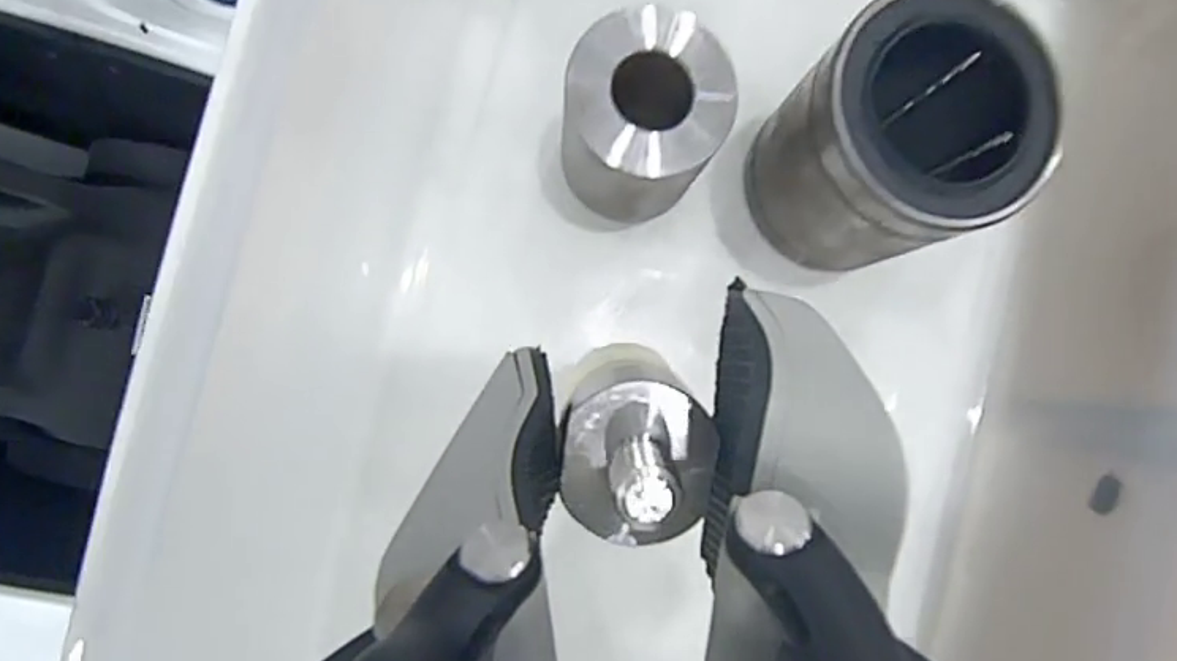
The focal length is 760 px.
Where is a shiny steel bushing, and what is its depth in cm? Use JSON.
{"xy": [641, 105], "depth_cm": 17.3}
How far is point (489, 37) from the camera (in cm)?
20.9
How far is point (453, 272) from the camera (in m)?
0.21
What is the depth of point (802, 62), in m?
0.22
